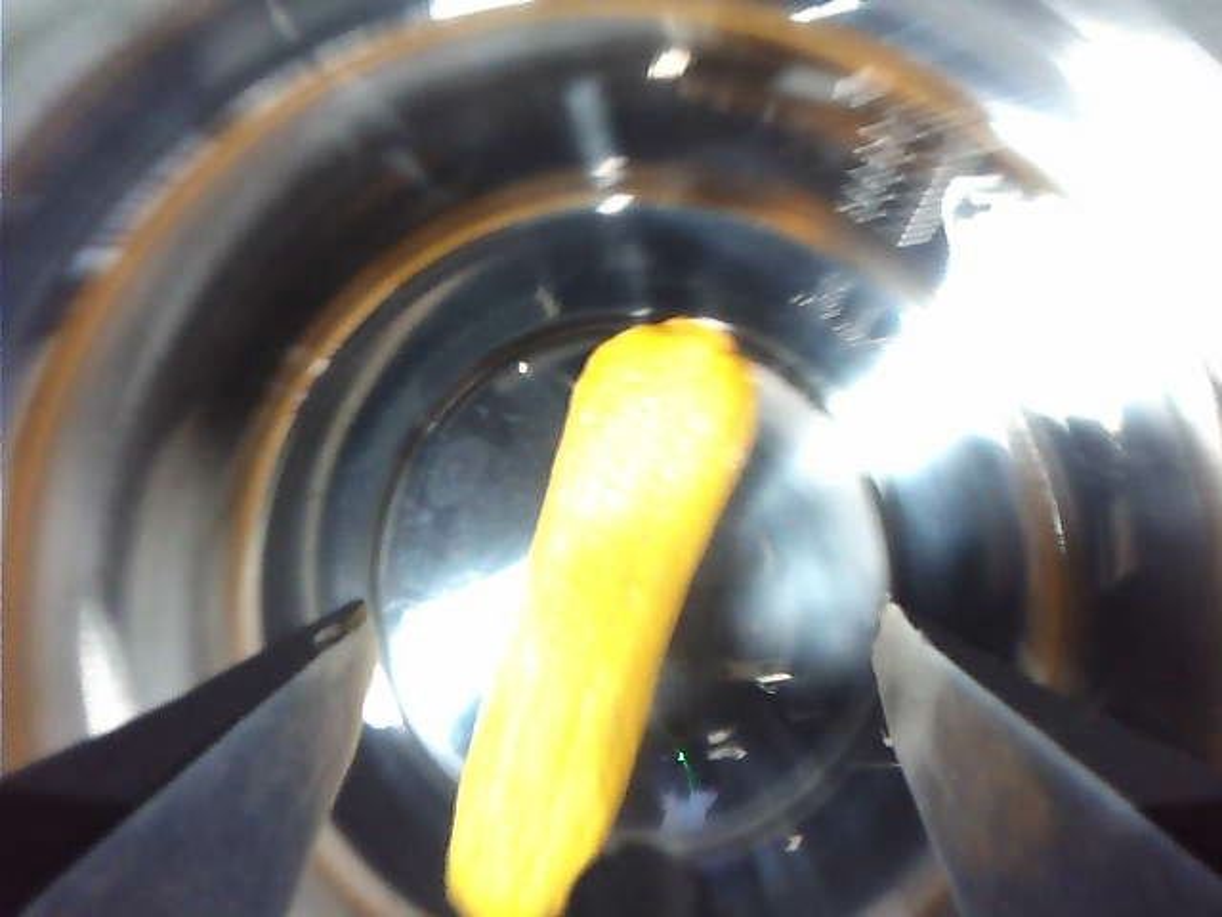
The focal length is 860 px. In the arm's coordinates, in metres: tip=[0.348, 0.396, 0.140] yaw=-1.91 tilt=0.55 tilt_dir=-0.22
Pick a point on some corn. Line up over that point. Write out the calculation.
Corn: at (659, 428)
Where the gripper would land: (635, 619)
Offset right in the image ≈ 0.004 m
Offset up in the image ≈ 0.036 m
Image right, in the arm's axes = (cos(yaw), sin(yaw)) = (cos(-1.91), sin(-1.91)) = (-0.333, -0.943)
Image up, in the arm's axes = (-sin(yaw), cos(yaw)) = (0.943, -0.333)
Move = offset right × image right + offset up × image up = 0.004 × (-0.333, -0.943) + 0.036 × (0.943, -0.333) = (0.033, -0.016) m
New position = tip + move = (0.348, 0.396) + (0.033, -0.016) = (0.381, 0.380) m
Length of the move = √(0.033² + (-0.016)²) = 0.037 m
Lined up before the move (within 0.02 m)? 0.037 ≥ 0.02, so no
